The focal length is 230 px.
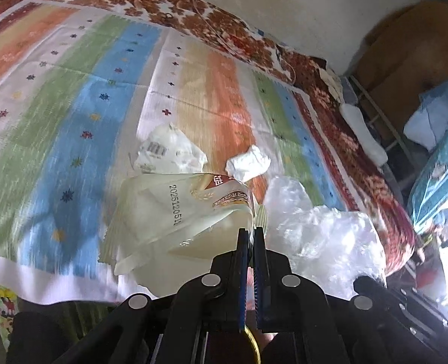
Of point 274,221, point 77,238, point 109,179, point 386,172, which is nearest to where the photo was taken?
point 274,221

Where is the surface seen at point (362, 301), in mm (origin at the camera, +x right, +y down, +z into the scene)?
(45, 40, 59)

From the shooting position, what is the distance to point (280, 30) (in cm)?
107.7

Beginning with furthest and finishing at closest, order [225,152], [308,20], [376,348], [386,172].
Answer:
[308,20] → [386,172] → [225,152] → [376,348]

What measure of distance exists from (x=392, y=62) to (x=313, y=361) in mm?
1463

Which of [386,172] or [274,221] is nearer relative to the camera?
[274,221]

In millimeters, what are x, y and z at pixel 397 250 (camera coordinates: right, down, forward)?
(589, 244, 612)

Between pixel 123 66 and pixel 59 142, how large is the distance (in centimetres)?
28.9

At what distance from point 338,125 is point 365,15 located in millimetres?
775

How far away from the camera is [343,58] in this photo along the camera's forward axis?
1.198m

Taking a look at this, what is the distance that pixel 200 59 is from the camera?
0.691m

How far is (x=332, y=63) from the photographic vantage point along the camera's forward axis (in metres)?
1.237

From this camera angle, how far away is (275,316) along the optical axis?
0.207ft

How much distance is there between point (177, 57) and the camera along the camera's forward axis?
62.9 cm

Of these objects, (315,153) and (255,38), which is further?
(255,38)

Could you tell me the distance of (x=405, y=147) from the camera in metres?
0.872

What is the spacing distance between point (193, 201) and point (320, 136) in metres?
0.826

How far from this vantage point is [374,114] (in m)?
1.065

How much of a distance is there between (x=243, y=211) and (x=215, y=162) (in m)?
0.337

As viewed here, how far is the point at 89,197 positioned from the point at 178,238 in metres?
0.228

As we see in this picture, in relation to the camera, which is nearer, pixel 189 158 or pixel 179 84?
pixel 189 158

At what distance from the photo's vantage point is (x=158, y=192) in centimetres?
15.0

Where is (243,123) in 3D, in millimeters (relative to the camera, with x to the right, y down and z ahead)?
(52, -157, 601)
